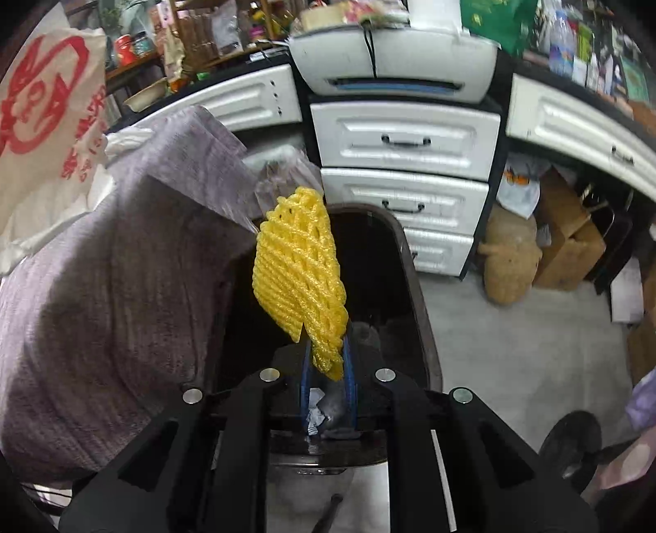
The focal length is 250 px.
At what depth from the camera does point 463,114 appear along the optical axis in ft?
1.311

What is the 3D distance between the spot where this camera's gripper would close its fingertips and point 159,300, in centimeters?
13.5

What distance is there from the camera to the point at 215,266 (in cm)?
25.5

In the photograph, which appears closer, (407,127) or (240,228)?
(240,228)

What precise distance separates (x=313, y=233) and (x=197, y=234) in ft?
0.512

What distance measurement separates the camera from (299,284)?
101 mm

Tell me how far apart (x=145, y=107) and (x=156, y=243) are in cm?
83.0

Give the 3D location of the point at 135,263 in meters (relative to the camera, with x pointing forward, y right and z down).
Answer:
(0.136, -0.133, -0.002)

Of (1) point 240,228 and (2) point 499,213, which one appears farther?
(2) point 499,213

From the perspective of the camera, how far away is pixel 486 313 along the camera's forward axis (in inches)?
28.60

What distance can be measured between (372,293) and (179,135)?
0.360 m

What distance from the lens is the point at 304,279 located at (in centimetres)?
10.1

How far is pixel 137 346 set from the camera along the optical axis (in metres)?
0.134

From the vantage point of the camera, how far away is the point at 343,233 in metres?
0.348

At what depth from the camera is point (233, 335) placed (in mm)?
253

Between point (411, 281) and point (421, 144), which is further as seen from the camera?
point (421, 144)

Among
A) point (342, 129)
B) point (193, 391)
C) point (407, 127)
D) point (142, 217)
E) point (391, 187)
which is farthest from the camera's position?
point (391, 187)

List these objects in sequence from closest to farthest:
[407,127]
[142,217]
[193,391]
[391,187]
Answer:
1. [193,391]
2. [142,217]
3. [407,127]
4. [391,187]

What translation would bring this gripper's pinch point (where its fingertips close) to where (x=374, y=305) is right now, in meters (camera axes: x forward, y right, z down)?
(0.312, 0.079, 0.034)

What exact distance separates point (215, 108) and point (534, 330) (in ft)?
3.944

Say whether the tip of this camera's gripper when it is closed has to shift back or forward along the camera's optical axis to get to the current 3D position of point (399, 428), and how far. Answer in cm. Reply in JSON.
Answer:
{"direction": "back", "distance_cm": 7.6}

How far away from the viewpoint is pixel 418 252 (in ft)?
2.410

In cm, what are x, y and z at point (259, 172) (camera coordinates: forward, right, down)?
(62.8, -18.7, -25.0)

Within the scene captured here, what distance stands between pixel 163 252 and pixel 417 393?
190 millimetres

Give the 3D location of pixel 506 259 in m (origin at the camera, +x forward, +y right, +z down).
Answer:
(0.622, 0.532, -0.019)

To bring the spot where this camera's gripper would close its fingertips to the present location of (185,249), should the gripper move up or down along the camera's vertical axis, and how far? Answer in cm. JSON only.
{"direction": "up", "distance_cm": 5.0}

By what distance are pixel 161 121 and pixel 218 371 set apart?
396mm
